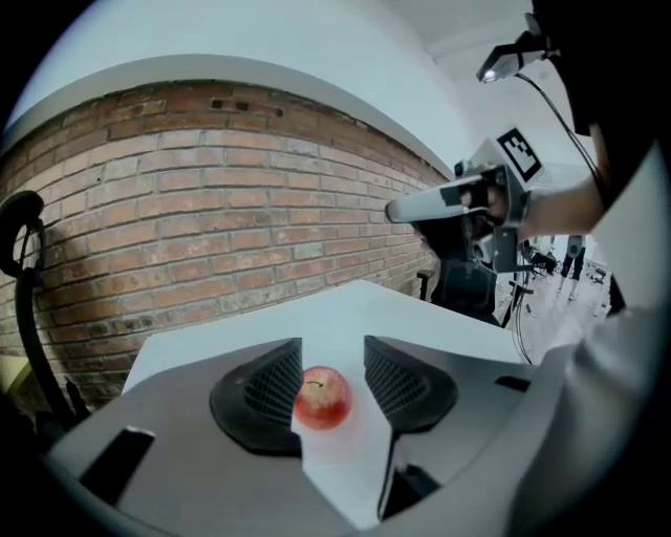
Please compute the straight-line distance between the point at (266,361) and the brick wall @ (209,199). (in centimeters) A string stretched from the point at (266,361) to the brick wall @ (209,199) would measure 43.9 cm.
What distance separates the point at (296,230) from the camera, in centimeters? The point at (296,230) is at a depth of 48.1 cm.
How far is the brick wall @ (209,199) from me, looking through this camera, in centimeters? The depth at the brick wall @ (209,199) is 32.0 cm.
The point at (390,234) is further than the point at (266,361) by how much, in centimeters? From the viewpoint, the point at (390,234) is farther than the point at (266,361) by approximately 71.1 cm.
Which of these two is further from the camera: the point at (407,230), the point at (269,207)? Between the point at (407,230) and the point at (269,207), the greater distance from the camera belongs to the point at (407,230).
